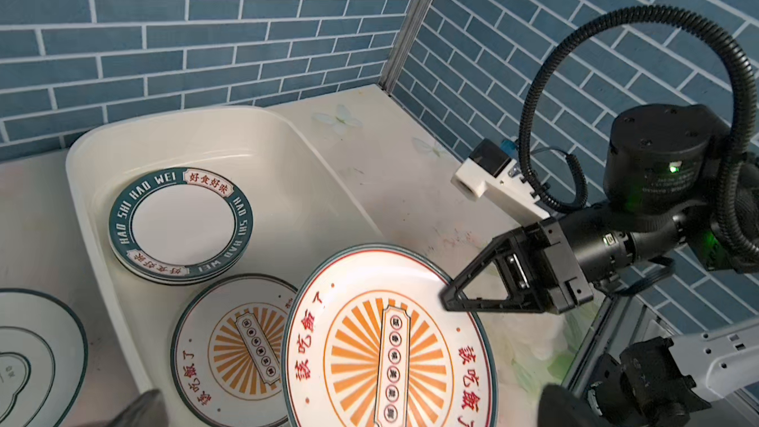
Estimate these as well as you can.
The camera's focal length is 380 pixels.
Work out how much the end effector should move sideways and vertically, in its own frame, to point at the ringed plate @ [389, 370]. right 3.3 cm / down 16.3 cm
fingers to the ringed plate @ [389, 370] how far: 21.7 cm
